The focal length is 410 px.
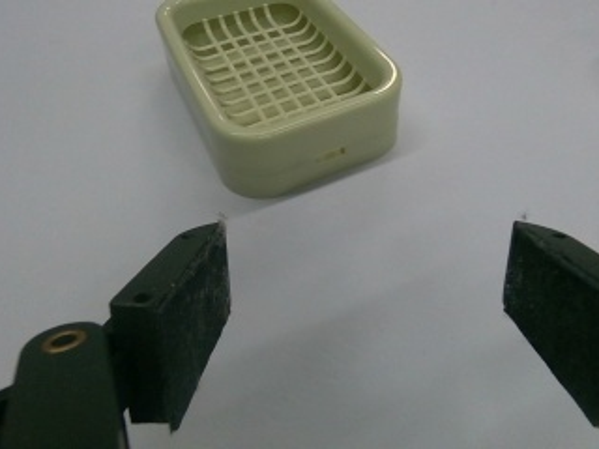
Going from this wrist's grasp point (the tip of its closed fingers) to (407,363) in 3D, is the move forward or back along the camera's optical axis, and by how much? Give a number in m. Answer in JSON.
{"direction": "forward", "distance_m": 0.019}

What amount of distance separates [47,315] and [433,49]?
230mm

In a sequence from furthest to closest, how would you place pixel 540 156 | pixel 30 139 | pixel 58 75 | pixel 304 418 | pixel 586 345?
pixel 58 75 → pixel 30 139 → pixel 540 156 → pixel 304 418 → pixel 586 345

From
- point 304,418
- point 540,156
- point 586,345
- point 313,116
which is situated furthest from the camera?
point 540,156

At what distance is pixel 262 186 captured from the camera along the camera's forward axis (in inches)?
6.65

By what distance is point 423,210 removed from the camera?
0.548 ft

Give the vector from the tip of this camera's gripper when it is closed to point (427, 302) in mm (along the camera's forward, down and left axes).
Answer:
(31, 20, -29)

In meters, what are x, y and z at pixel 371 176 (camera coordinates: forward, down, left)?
(0.179, -0.021, -0.032)

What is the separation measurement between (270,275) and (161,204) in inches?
2.34

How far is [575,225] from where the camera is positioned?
0.520 ft

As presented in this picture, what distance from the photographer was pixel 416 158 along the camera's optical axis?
0.184 meters

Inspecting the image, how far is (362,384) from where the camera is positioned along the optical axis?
12.9 cm

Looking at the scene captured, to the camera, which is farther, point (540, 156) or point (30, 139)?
point (30, 139)

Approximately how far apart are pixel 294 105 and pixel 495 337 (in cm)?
12.8

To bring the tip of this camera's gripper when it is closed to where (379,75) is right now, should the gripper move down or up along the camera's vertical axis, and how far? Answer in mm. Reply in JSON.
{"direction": "up", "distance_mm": 72}

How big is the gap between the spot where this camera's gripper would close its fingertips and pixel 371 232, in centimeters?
5.1

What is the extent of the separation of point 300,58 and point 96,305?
0.147 m

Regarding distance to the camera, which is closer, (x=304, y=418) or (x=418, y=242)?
(x=304, y=418)

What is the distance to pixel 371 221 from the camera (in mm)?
165

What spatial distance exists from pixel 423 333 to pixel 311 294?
4.2cm

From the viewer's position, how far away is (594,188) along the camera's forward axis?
0.554ft

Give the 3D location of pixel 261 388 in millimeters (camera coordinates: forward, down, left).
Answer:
(130, 52, 12)

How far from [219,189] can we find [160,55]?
114mm

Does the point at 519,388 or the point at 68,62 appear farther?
the point at 68,62

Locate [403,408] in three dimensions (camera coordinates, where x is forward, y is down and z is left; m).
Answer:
(0.124, 0.057, -0.032)

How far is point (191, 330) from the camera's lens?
0.260ft

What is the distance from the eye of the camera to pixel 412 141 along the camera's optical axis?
0.624 ft
